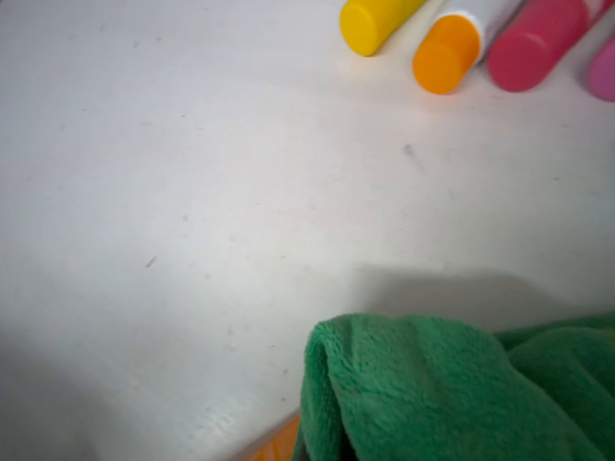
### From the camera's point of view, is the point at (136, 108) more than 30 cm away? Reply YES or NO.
NO.

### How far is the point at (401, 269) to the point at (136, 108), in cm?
21

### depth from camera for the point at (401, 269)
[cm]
11

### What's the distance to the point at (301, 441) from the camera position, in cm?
8

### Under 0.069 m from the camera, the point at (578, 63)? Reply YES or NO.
NO.

